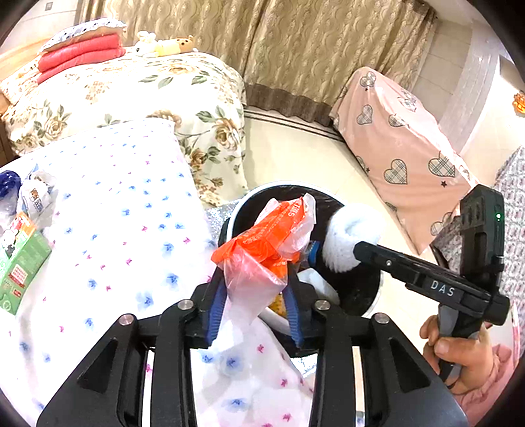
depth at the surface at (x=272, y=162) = 1.171 m
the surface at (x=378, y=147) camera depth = 1.237 m
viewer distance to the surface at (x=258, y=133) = 1.391 m
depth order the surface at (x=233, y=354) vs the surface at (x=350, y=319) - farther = The surface at (x=233, y=354)
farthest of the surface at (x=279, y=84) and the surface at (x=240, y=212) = The surface at (x=279, y=84)
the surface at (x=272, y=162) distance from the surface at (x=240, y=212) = 1.003 m
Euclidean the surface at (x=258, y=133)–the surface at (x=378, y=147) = 0.917 m
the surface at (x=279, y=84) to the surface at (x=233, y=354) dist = 1.973 m
